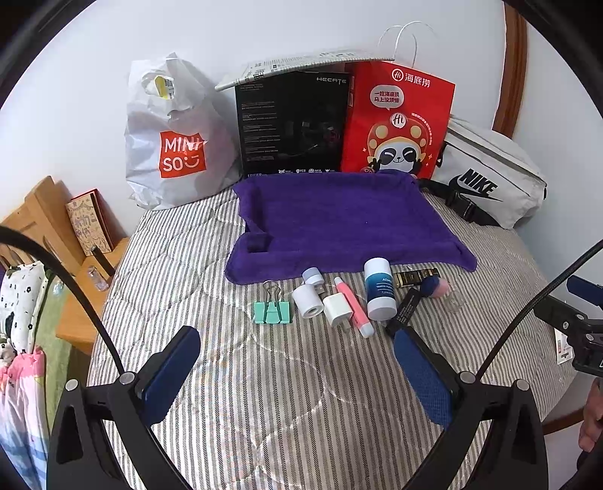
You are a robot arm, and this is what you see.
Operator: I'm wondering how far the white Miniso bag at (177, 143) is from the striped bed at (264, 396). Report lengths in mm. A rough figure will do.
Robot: Roughly 392 mm in a straight line.
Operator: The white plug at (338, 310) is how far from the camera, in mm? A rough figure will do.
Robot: It's 250 mm away.
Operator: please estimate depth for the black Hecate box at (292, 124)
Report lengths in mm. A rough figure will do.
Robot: Roughly 387 mm.
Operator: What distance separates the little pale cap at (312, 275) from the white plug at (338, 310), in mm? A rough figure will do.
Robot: Straight line: 59 mm.
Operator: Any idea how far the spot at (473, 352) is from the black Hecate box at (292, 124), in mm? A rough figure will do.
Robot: 482 mm
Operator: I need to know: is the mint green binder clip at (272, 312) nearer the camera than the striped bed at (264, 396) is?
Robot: No.
